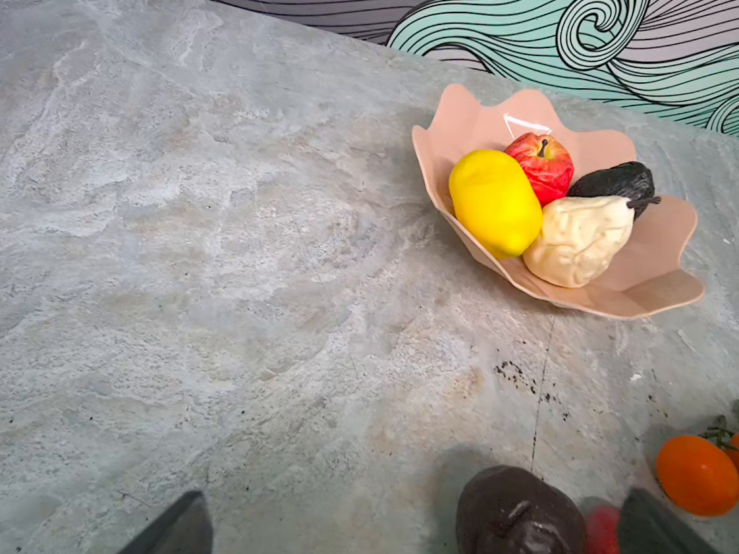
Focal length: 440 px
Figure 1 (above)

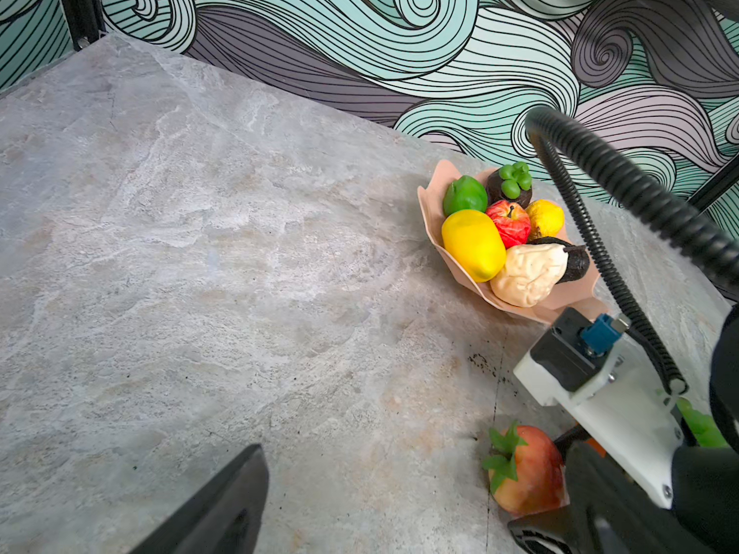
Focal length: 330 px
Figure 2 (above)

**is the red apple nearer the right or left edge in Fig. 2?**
Right

